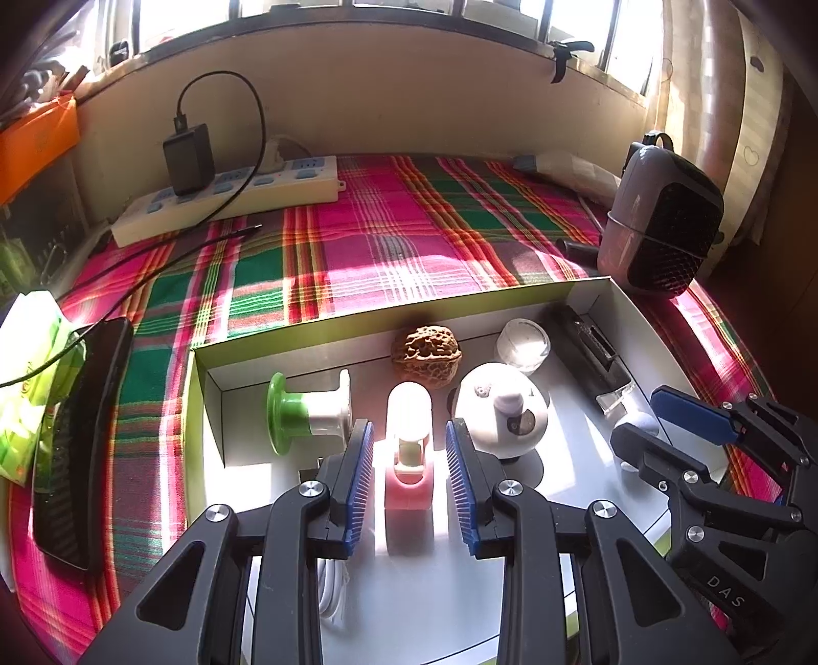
Looking at this image, is the walnut narrow enough for a gripper whose fingers open to 0.01 m? Yes or no? -> No
which way does the white domed gadget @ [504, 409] need to move to get to the power strip? left or right? -> Left
In the image, does the power strip appear up or down from the walnut? -> Up
i need to know: does the power strip go farther from the camera or closer to the camera when it's moved to the walnut? -> Closer
Judging by depth from the camera, is the white domed gadget closer or farther than the power strip? -> Closer
Starting from the white domed gadget, which way in the image do you go to reach the power strip: up or down? -> Up
